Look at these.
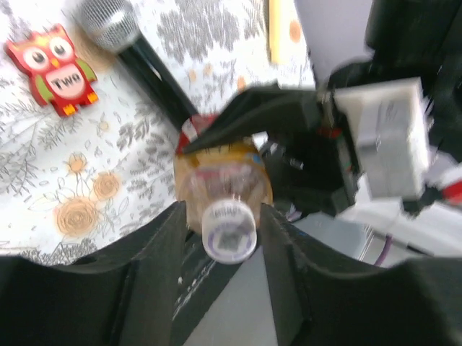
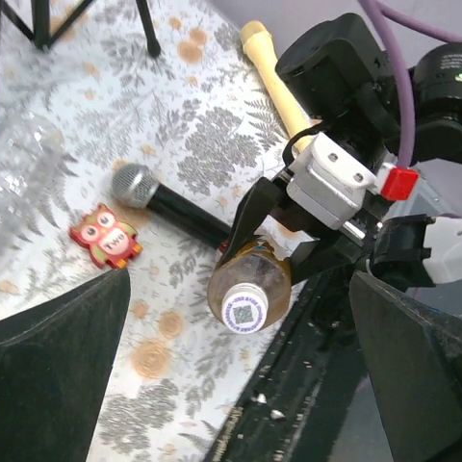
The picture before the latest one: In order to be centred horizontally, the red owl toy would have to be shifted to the right.
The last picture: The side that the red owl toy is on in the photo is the left.
